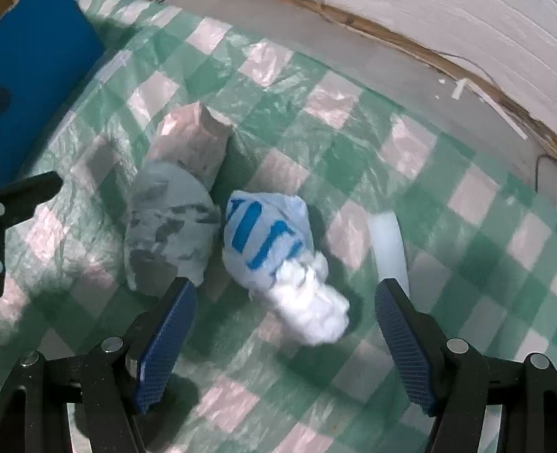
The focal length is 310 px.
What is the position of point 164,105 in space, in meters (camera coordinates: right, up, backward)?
(-0.086, 0.089, -0.208)

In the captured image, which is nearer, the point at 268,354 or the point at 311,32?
the point at 268,354

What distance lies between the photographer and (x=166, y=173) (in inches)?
6.20

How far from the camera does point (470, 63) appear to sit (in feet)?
1.83

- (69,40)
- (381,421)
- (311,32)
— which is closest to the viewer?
(381,421)

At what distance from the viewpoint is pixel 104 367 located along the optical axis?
6.5 centimetres

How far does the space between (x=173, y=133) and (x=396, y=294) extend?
0.15 meters

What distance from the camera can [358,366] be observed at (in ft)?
0.59

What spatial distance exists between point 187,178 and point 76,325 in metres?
0.14

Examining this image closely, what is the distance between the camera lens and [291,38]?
675mm

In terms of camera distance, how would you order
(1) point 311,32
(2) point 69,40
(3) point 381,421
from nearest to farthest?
(3) point 381,421
(2) point 69,40
(1) point 311,32

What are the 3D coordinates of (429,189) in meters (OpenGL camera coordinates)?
(0.099, 0.023, -0.185)

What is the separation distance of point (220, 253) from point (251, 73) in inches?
5.11

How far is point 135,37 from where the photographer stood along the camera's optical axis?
0.22 metres

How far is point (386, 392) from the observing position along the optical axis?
0.17m

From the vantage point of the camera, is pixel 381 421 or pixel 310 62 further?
pixel 310 62

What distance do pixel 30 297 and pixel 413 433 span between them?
30.1 centimetres

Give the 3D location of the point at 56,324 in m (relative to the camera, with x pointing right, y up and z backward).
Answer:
(-0.166, -0.077, -0.181)

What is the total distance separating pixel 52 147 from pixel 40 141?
0.04m

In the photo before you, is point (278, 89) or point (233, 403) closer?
point (233, 403)

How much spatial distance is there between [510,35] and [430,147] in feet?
1.87

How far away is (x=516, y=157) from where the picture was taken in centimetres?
57.1

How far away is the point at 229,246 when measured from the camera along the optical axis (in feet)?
0.51
